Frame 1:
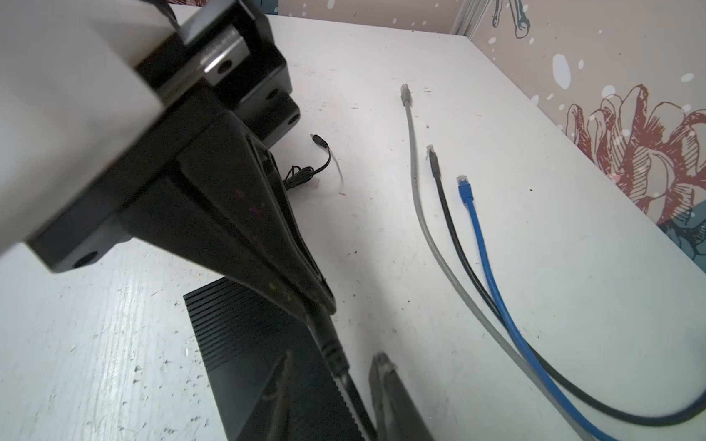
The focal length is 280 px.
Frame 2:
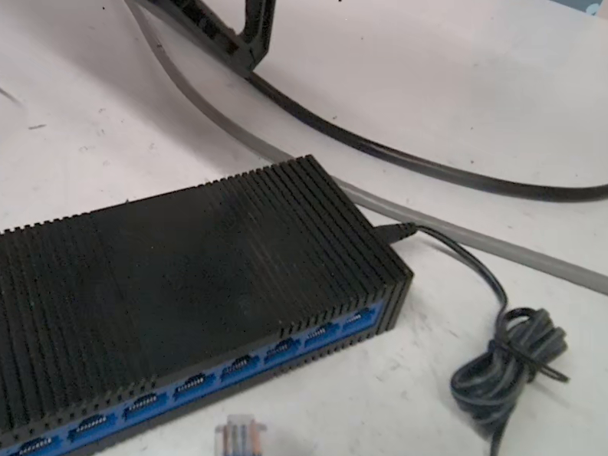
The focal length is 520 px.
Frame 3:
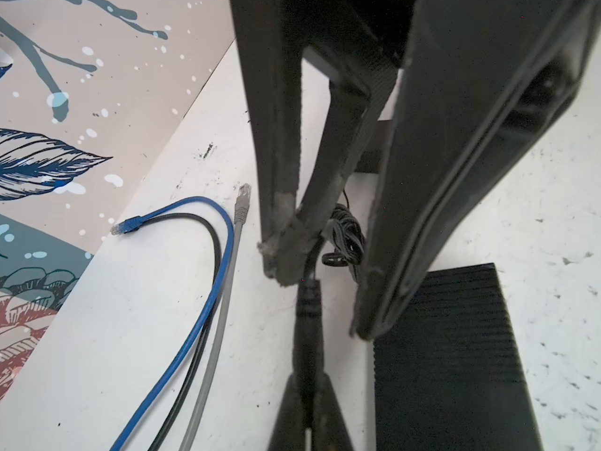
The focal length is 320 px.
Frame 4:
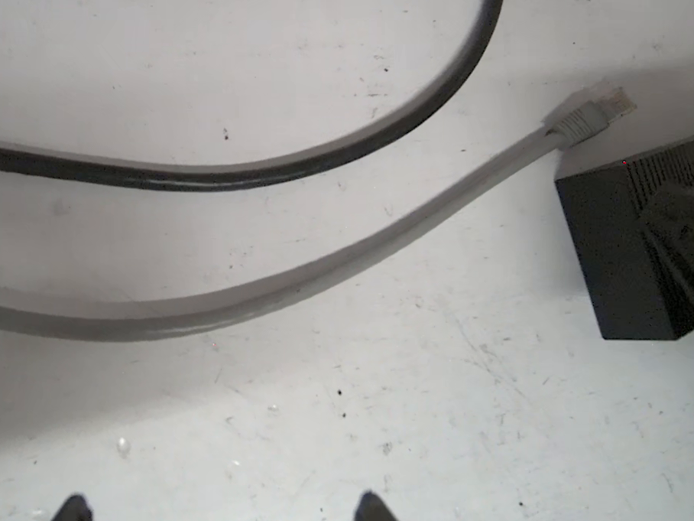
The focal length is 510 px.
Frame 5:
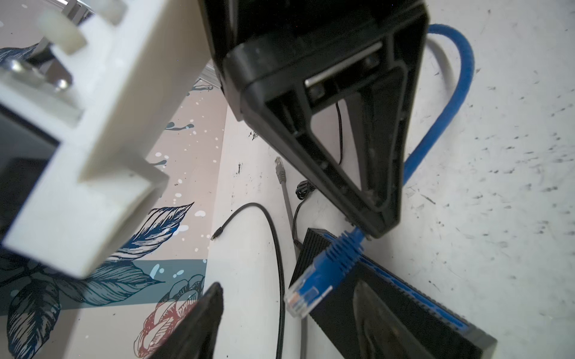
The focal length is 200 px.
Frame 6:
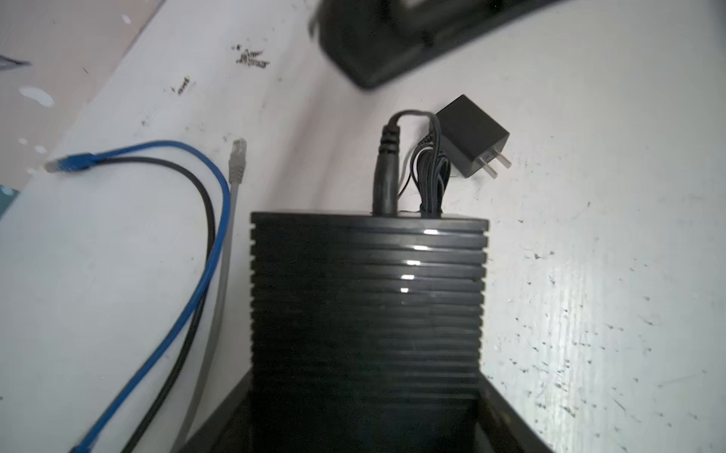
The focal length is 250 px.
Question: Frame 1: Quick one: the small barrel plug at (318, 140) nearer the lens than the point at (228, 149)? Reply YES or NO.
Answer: NO

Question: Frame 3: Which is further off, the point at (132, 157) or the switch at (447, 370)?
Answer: The point at (132, 157)

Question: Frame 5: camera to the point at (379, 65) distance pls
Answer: 6.7 cm

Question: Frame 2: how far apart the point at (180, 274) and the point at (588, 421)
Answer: 14.1 cm

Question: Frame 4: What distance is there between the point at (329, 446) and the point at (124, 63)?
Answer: 13.9 cm

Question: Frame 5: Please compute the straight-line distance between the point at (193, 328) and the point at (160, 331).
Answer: 53.0 cm

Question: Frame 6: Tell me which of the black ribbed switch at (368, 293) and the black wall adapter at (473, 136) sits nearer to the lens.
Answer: The black ribbed switch

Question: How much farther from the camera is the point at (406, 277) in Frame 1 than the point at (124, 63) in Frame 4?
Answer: 11.0 cm

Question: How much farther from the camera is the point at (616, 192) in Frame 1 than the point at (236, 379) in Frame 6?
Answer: 24.1 cm

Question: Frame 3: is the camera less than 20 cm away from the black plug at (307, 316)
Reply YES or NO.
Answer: YES

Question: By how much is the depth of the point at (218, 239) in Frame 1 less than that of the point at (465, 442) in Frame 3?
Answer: 4.3 cm

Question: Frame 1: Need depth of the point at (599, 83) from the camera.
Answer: 48.7 cm

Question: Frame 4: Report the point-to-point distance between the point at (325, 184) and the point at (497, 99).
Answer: 9.3 cm

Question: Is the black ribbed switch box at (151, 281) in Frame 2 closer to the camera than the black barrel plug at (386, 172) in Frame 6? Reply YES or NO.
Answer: NO

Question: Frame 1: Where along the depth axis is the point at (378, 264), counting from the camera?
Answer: 26.6 cm

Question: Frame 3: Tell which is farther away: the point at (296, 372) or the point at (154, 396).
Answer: The point at (154, 396)

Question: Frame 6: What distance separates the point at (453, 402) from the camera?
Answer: 7.2 cm

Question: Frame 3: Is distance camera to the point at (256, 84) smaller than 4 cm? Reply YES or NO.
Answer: NO

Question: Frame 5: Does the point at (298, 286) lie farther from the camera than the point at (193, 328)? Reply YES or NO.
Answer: YES

